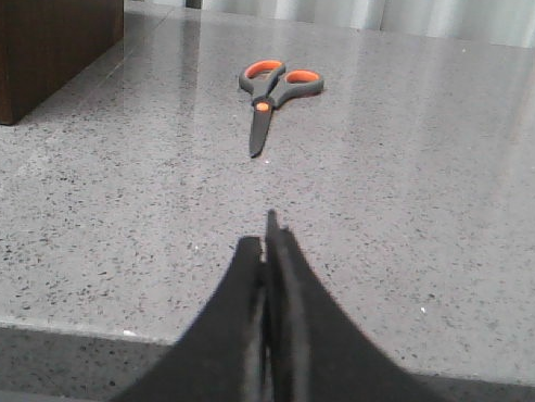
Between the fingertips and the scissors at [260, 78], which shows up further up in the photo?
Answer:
the scissors at [260, 78]
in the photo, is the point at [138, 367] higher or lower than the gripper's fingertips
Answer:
lower
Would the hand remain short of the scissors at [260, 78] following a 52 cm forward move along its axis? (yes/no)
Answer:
no
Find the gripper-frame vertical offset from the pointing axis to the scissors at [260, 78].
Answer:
6.8 cm down
